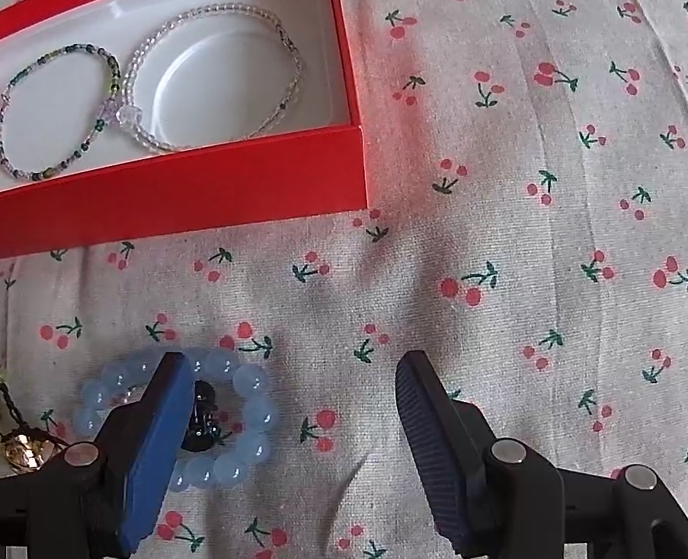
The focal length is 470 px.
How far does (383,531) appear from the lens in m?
0.131

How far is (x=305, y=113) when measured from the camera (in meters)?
0.131

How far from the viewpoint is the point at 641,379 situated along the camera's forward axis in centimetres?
13.5

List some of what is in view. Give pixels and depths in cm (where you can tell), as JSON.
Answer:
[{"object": "black clip", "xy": [202, 426], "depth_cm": 14.7}, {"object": "dark beaded bracelet", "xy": [56, 109]}, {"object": "clear beaded bracelet", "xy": [220, 76]}, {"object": "gold charm", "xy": [22, 449], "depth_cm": 13.8}, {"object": "light blue beaded bracelet", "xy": [251, 423]}]

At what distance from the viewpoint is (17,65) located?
0.480 ft

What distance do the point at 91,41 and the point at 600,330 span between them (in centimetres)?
21.4

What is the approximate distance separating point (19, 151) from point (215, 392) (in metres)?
0.117

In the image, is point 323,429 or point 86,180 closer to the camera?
point 86,180

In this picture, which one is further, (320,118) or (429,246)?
(429,246)

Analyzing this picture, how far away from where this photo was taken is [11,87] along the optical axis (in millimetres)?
145

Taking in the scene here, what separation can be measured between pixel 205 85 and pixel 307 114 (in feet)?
0.129

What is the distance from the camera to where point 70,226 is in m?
0.145

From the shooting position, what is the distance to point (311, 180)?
13.2 centimetres

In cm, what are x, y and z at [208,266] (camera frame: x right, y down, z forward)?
(-4.8, -0.4, 16.0)

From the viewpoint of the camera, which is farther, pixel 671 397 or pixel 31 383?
pixel 31 383

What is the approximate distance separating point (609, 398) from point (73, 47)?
0.236 meters

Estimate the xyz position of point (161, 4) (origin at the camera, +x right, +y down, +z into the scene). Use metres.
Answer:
(-0.067, -0.103, 0.143)

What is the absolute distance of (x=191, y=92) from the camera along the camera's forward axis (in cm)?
14.0
